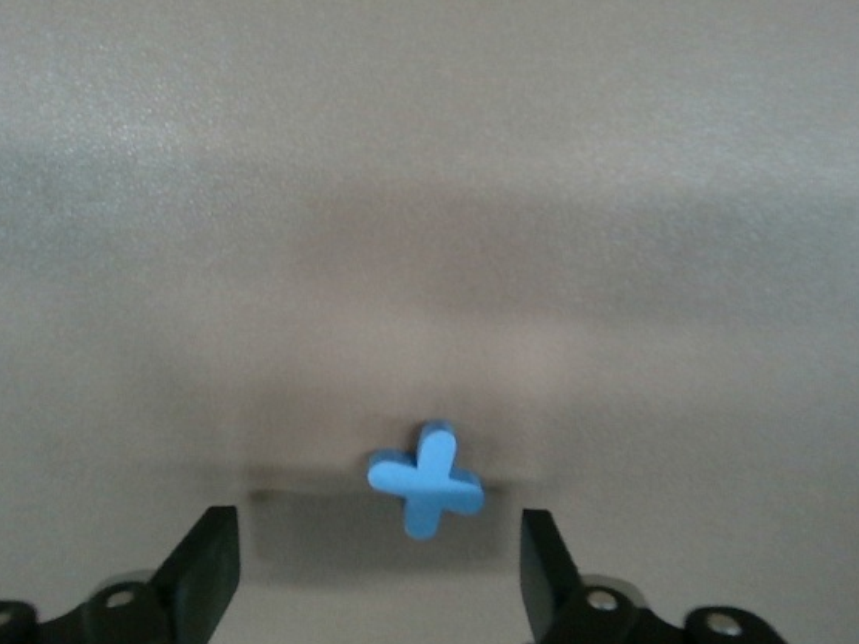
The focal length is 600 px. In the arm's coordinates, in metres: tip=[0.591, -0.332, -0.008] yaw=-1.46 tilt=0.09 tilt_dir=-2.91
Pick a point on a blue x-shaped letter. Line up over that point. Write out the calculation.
Blue x-shaped letter: pixel (427, 479)
Spot straight below the gripper: (378, 552)
Error right in the image ~ 0.014 m
Error up in the image ~ 0.026 m
Image right, in the arm's axes = (cos(yaw), sin(yaw)) = (cos(-1.46), sin(-1.46)) = (0.111, -0.994)
Image up, in the arm's axes = (-sin(yaw), cos(yaw)) = (0.994, 0.111)
Move = error right * image right + error up * image up = 0.014 * (0.111, -0.994) + 0.026 * (0.994, 0.111) = (0.027, -0.011) m
Goal = tip + move = (0.591, -0.332) + (0.027, -0.011) = (0.618, -0.343) m
Distance to move = sqrt(0.027**2 + (-0.011)**2) = 0.029 m
Lined up before the move (within 0.02 m)? 0.029 >= 0.02, so no
